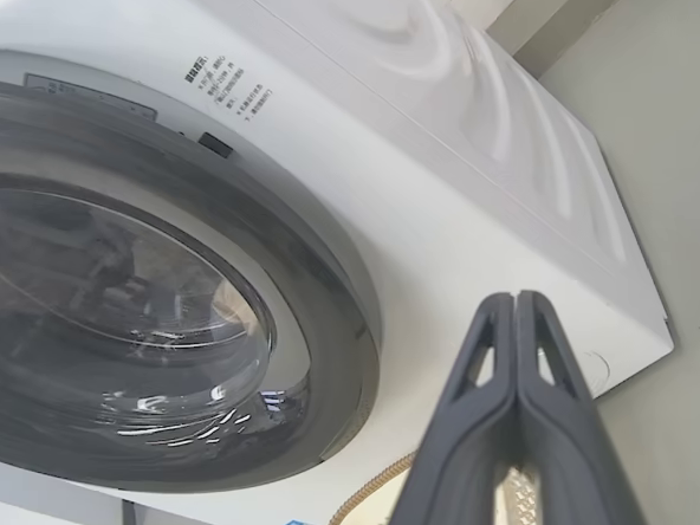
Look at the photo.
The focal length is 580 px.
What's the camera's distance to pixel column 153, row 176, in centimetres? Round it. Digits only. 38
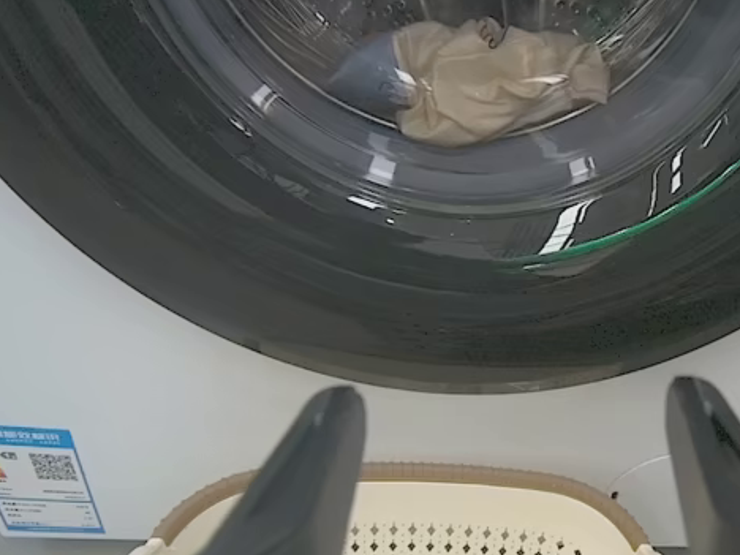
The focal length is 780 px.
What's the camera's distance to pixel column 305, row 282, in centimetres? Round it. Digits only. 40
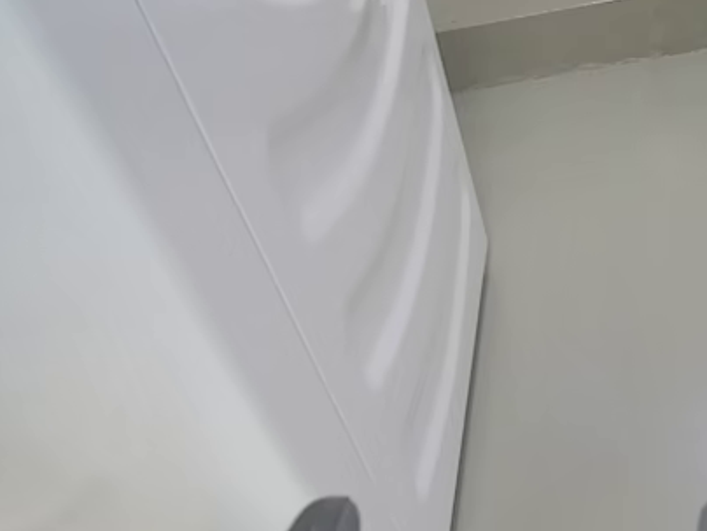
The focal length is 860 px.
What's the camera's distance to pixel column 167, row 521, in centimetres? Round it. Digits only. 39
